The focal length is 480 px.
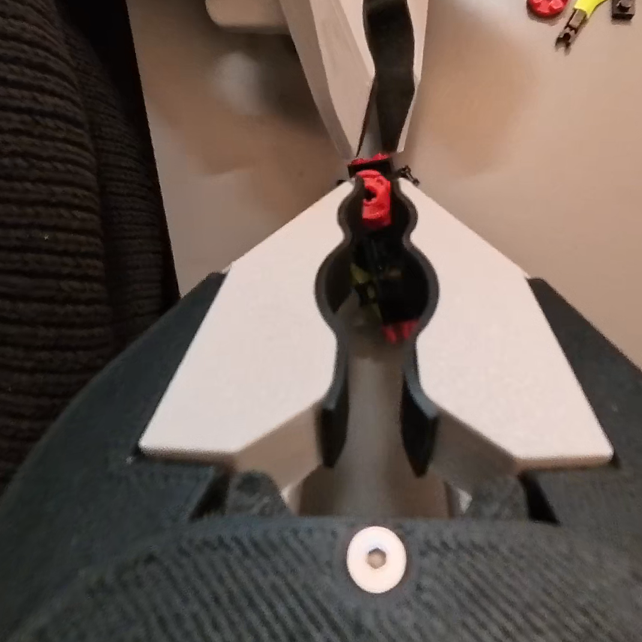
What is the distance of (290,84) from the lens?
183mm

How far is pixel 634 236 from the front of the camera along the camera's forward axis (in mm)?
160

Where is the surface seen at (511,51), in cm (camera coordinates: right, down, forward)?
(7.6, -10.8, 16.7)

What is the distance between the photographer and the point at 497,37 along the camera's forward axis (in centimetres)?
16.8

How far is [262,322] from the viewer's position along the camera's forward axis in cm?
8.7

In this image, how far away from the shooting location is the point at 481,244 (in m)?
0.099

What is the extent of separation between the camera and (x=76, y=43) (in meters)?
0.186

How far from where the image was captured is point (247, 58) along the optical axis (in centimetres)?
18.7

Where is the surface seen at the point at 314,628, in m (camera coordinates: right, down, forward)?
(0.000, 0.027, 0.052)

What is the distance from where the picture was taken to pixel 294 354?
0.082m

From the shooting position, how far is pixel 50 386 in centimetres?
14.9

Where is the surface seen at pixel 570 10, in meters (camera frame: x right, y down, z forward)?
(0.100, -0.125, 0.163)
